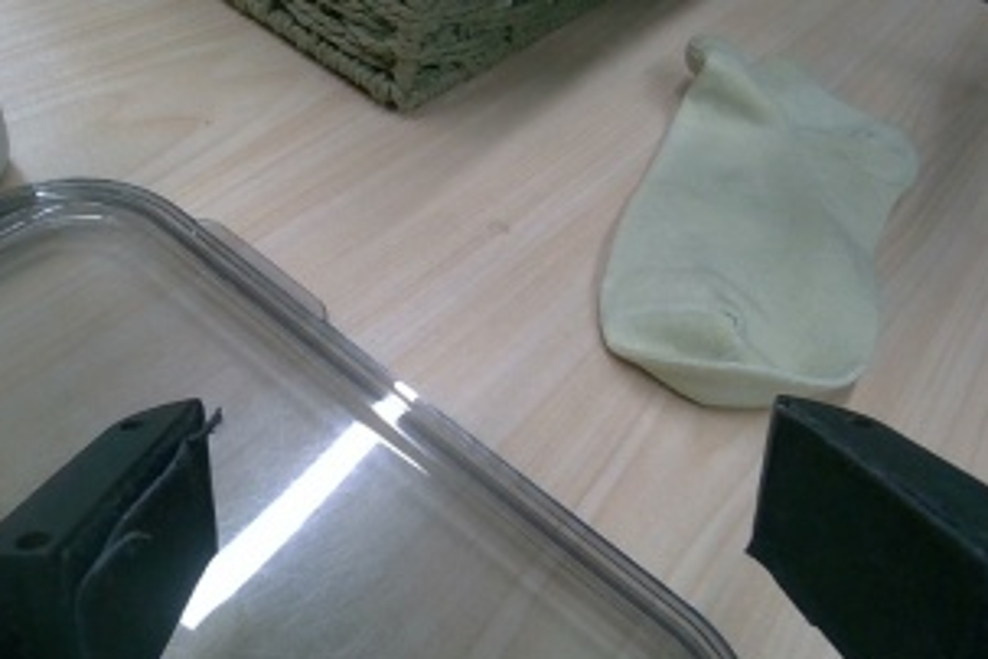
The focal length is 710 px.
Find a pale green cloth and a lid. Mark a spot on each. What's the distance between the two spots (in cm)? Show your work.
Pale green cloth: pixel (741, 288), depth ~ 20.5 cm
Lid: pixel (425, 634), depth ~ 13.3 cm
Gap in the image plane ~ 12.0 cm
Depth gap = 20.5 - 13.3 = 7.2 cm
Distance = sqrt(gap in the image plane**2 + depth gap**2) = sqrt(12.0**2 + 7.2**2) = 14.0 cm
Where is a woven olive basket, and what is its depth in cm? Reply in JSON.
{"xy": [405, 47], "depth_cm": 20.3}
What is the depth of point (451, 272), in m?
0.188
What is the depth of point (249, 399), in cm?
15.4
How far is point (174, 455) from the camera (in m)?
0.085
